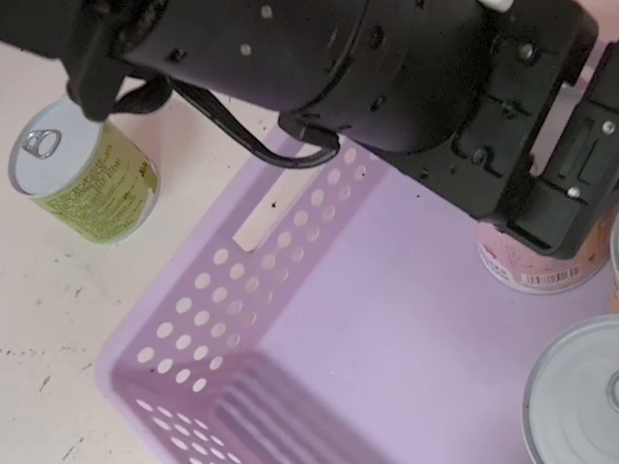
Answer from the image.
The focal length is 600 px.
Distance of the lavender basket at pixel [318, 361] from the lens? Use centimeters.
35.0 centimeters.
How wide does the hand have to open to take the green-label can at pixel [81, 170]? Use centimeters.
6.8 centimeters.
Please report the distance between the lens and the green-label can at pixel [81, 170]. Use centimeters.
38.8 centimeters.
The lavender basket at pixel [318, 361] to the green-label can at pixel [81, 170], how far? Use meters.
0.198 meters.
